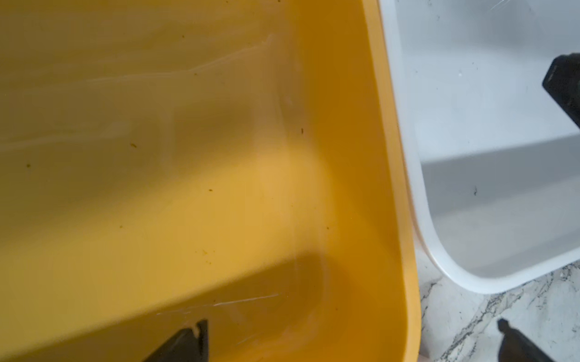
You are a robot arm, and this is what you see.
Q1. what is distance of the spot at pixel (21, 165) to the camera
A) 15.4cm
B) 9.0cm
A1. A

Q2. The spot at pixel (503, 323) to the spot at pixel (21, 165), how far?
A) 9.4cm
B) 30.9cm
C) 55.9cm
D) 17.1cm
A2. B

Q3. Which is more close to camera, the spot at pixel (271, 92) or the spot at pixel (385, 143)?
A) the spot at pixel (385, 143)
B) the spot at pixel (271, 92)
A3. A

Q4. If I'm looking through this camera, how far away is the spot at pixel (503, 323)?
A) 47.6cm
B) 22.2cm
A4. B

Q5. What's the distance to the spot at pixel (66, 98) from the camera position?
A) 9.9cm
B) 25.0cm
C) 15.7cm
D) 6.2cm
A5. C

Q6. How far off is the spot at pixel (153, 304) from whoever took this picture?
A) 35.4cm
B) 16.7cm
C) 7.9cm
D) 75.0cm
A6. B

